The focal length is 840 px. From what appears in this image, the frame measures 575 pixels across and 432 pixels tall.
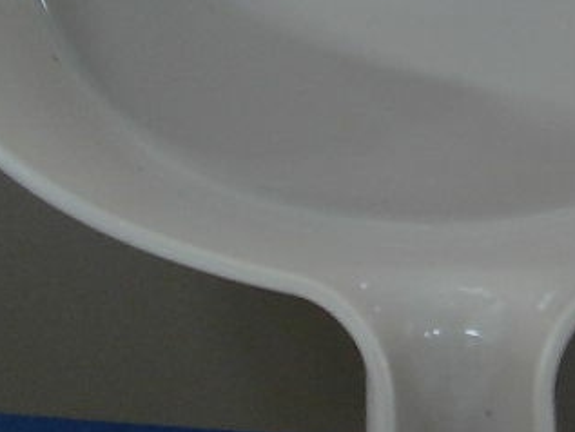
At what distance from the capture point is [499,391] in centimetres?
14.0

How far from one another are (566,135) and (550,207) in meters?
0.018

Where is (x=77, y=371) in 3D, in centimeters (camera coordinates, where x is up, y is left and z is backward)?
(-4.5, 6.1, -25.6)

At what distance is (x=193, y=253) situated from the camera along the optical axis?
0.472 feet

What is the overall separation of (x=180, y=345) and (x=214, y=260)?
120mm

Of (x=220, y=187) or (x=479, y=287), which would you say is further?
(x=220, y=187)

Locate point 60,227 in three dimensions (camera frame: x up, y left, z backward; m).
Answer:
(-0.004, 0.067, -0.262)

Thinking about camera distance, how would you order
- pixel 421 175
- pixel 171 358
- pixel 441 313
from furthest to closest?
pixel 171 358 → pixel 421 175 → pixel 441 313

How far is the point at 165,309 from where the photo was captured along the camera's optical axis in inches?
10.18

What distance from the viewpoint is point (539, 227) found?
17.2 cm

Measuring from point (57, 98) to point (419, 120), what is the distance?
7.8 cm

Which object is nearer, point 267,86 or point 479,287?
point 479,287

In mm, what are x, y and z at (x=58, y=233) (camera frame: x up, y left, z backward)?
(-5, 67, -262)

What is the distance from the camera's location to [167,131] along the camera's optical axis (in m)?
0.194

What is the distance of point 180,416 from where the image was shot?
0.836 feet

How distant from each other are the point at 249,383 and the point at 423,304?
0.395ft

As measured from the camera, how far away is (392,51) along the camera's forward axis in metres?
0.194

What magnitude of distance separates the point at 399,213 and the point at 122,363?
111 mm

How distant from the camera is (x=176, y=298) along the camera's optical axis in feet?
0.850

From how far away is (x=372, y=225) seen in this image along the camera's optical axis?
17.9cm

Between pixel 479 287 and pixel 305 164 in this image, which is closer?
pixel 479 287

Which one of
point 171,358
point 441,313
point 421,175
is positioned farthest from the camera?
point 171,358

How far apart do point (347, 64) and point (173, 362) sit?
0.111m
